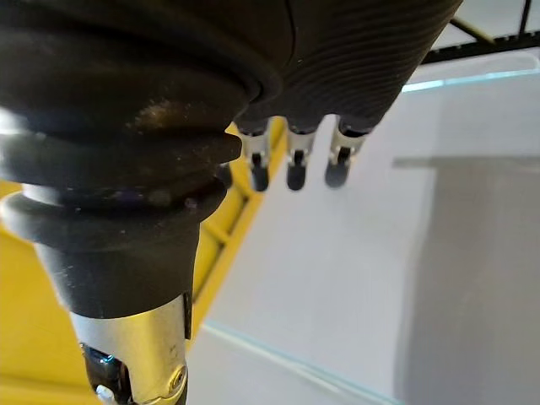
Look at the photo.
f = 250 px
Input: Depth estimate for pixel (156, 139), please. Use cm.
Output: I'd estimate 4.7 centimetres.
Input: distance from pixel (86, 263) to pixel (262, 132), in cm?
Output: Around 8.8 centimetres.
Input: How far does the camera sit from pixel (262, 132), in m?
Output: It's roughly 0.118 metres from the lens.
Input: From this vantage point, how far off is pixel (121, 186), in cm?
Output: I'd estimate 4.8 centimetres.
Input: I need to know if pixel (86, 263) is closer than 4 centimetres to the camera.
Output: No
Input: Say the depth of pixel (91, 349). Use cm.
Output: Approximately 6.7 centimetres.
